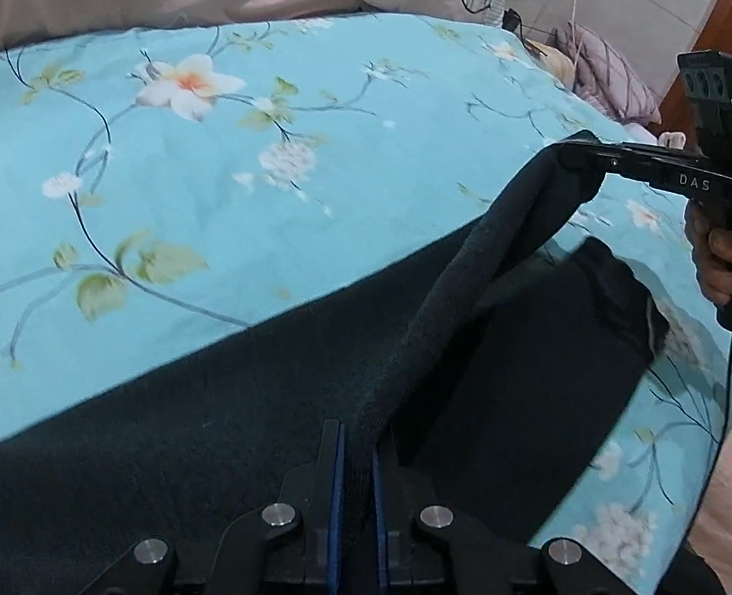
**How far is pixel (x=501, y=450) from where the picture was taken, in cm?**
20

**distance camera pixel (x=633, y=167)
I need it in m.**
0.22

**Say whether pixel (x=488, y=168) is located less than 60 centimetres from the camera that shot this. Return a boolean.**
True

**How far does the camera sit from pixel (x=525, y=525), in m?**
0.18

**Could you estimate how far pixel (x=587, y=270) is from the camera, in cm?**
30

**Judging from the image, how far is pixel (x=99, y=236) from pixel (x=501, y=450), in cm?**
27

